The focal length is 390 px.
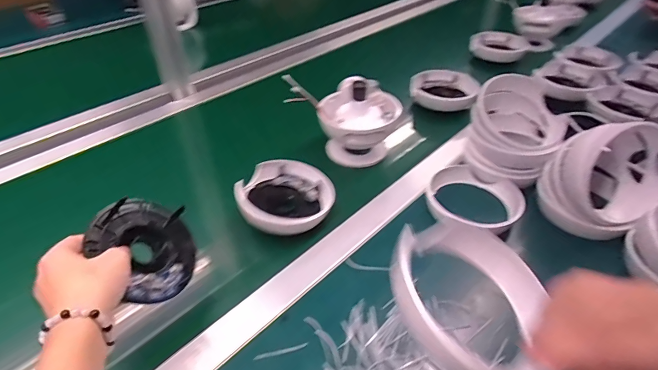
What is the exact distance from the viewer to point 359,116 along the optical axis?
587 millimetres

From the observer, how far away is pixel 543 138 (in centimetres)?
58.0

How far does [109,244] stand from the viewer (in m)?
0.356

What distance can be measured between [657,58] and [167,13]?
1.083 metres

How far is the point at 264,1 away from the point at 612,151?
55.13 inches

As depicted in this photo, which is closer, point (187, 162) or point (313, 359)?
point (313, 359)

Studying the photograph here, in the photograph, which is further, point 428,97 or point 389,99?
point 428,97

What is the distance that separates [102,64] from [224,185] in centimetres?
44.3

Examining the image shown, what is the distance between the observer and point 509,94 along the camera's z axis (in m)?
0.565

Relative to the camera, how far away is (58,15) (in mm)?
1079

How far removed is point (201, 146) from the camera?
84.9 centimetres

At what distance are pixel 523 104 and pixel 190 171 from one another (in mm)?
666

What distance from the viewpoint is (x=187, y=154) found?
0.852 meters

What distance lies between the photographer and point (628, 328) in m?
0.221

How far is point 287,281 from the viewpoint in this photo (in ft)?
1.571

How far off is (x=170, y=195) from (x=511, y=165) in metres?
0.699

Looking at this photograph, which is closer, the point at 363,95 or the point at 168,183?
the point at 363,95

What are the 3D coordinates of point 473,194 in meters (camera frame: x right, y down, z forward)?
(0.205, 0.013, 0.556)

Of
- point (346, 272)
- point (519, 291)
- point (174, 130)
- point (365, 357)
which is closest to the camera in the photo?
point (519, 291)

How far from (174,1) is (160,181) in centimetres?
50.3

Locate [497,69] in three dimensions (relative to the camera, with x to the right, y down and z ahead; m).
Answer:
(0.377, -0.258, 0.879)

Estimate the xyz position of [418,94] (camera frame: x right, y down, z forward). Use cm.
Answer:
(16.2, -16.3, 70.9)

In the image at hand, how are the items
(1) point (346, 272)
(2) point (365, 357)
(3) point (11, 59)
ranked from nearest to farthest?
(2) point (365, 357)
(1) point (346, 272)
(3) point (11, 59)
